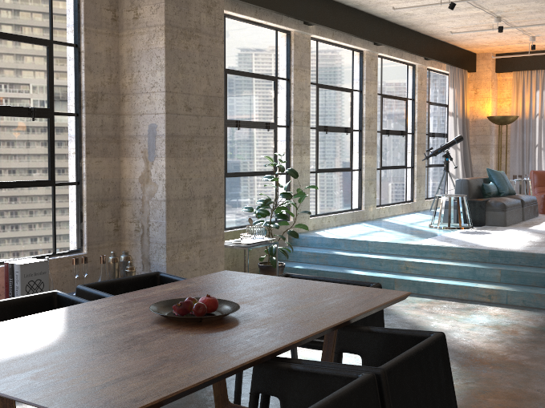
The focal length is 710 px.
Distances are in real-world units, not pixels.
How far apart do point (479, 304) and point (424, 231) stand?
272 centimetres

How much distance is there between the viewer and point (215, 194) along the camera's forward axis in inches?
281

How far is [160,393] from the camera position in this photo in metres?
2.31

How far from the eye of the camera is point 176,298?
359 centimetres

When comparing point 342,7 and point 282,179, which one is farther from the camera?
point 342,7

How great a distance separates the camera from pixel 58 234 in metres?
6.25

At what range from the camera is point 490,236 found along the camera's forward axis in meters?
9.41

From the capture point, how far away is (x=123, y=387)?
7.76ft

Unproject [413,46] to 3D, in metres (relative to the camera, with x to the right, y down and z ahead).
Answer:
(2.43, -2.72, 12.43)

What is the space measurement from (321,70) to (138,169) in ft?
14.4

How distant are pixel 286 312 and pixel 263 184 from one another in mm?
5606

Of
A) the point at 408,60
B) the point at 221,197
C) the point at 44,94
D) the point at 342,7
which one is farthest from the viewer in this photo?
the point at 408,60

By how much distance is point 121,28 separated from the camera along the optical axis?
667 centimetres

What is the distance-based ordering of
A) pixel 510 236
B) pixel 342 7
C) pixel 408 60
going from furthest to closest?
pixel 408 60, pixel 342 7, pixel 510 236

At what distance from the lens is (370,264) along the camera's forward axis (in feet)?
27.9

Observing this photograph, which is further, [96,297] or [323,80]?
[323,80]

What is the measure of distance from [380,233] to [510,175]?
6988 millimetres

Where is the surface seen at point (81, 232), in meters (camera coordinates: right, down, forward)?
(-1.75, 0.27, 6.44)

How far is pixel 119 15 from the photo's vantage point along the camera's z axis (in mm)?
6663

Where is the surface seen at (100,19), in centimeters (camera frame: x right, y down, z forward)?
(-159, -171, 647)

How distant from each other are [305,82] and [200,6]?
10.3 feet

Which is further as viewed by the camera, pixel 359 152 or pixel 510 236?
pixel 359 152

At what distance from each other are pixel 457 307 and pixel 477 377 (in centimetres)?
229
